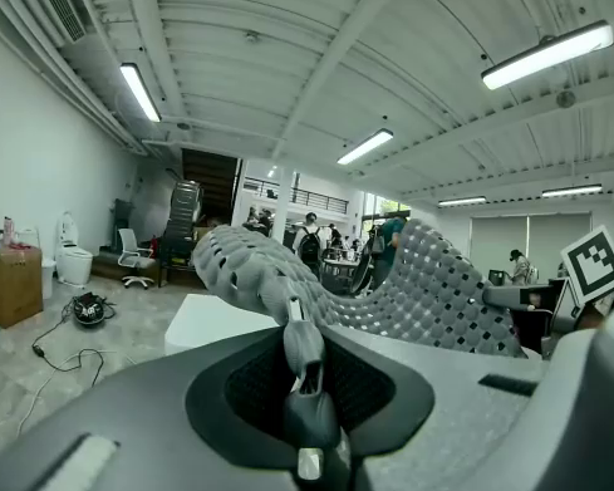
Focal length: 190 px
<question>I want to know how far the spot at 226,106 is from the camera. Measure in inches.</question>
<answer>Approximately 87.4 inches.</answer>
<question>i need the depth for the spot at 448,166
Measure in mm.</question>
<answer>Depth: 2899 millimetres.</answer>
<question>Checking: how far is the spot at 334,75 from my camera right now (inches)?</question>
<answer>I'd estimate 61.6 inches.</answer>
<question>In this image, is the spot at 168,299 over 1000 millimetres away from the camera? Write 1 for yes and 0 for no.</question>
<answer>1</answer>
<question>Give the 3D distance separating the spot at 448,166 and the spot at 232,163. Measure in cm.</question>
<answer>Best guess: 451.6 centimetres.</answer>
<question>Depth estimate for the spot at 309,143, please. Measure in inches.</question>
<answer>Somewhere near 124.6 inches.</answer>
